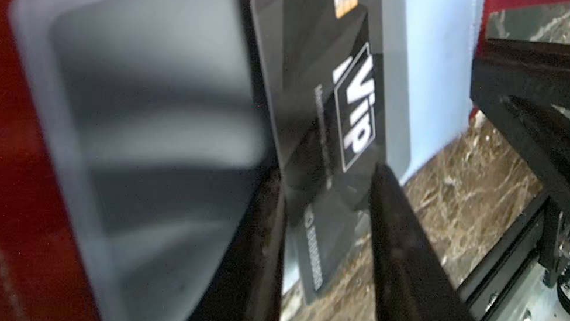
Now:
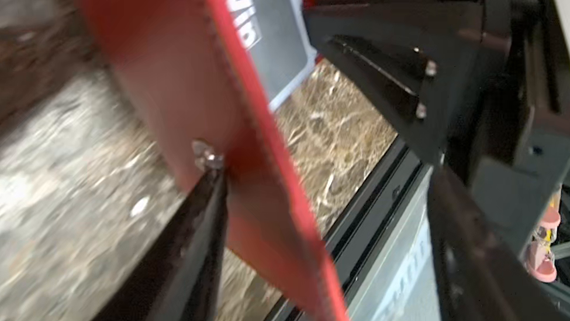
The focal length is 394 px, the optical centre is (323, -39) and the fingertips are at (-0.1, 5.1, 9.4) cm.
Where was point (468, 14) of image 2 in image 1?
out of view
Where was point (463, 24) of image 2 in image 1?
out of view
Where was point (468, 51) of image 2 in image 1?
out of view
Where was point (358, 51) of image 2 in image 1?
[533, 121]
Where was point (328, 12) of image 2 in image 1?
[510, 68]
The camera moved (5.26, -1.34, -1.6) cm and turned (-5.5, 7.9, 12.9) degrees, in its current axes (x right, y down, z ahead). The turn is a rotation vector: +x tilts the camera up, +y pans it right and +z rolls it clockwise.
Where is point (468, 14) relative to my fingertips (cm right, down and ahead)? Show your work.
Match in image 1: out of view, so can't triangulate
Depth ~ 14.3 cm
Right of the camera = (x - centre x) * depth / focal length = (468 - 323) * 14.3 / 394 = 5.3 cm
Down from the camera = (y - centre y) * depth / focal length = (14 - (-39)) * 14.3 / 394 = 1.9 cm
Offset = (right, down, depth) - fingertips = (5.3, 1.9, 14.3) - (-0.1, 5.1, 9.4) = (5.4, -3.2, 4.9) cm
Between the fingers? no
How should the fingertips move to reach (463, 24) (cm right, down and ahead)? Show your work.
Match in image 1: out of view, so can't triangulate
Depth ~ 13.8 cm
Right of the camera = (x - centre x) * depth / focal length = (463 - 323) * 13.8 / 394 = 4.9 cm
Down from the camera = (y - centre y) * depth / focal length = (24 - (-39)) * 13.8 / 394 = 2.2 cm
Offset = (right, down, depth) - fingertips = (4.9, 2.2, 13.8) - (-0.1, 5.1, 9.4) = (5.0, -2.9, 4.4) cm
Between the fingers? no
